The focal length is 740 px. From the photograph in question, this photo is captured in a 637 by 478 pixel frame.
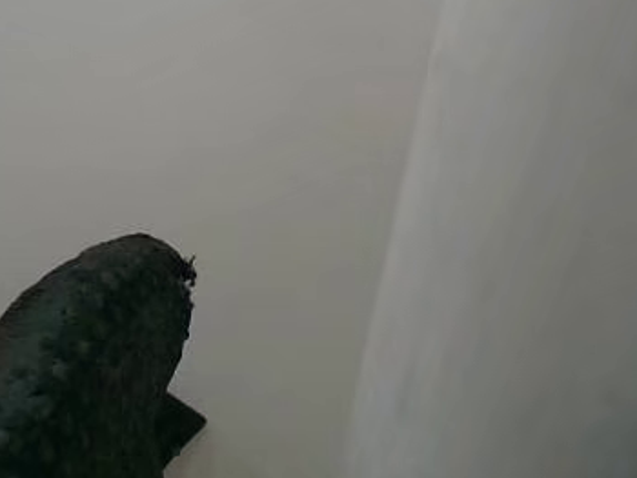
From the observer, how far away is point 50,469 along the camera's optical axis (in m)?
0.065

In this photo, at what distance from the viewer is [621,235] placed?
0.063 meters

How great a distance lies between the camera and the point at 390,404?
7.5 centimetres

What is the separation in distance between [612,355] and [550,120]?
23 millimetres

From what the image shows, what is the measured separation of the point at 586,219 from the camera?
0.063 m

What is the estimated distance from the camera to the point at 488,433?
73 mm

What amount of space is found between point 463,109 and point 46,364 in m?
0.044

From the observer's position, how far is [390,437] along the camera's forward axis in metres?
0.076

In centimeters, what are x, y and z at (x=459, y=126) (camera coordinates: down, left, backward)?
(-1.0, -1.3, -6.6)

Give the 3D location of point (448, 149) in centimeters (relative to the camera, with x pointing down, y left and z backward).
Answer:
(-0.8, -1.2, -6.7)

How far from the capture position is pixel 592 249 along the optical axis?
0.063 meters

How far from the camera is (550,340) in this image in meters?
0.067

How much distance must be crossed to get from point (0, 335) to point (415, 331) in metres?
0.039

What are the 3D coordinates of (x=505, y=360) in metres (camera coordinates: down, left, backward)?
(0.011, -0.017, -0.069)

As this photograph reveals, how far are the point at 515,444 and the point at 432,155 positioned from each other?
0.096 feet

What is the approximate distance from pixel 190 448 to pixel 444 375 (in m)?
0.643

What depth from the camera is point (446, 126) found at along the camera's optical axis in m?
0.067
